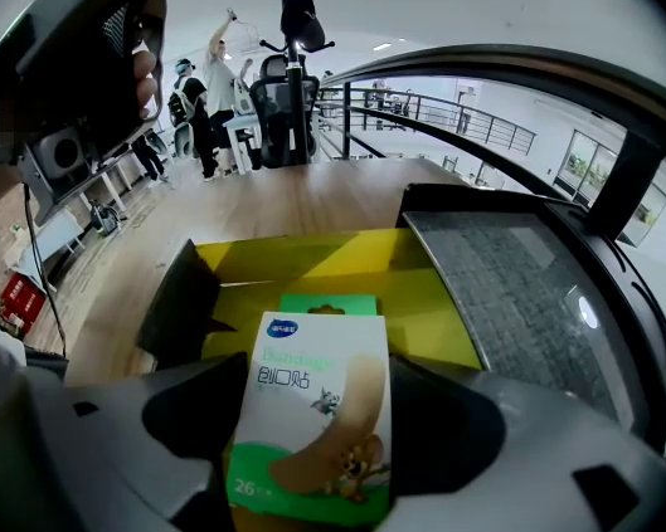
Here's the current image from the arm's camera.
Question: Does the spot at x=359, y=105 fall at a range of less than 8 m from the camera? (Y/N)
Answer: Y

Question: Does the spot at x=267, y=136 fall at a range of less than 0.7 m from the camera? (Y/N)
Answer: N

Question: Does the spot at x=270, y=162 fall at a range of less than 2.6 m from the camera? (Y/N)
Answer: Y

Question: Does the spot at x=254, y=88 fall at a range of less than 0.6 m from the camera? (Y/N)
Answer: N

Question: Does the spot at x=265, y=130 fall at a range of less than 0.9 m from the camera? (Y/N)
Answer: N

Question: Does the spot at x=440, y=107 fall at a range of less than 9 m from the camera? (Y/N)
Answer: Y

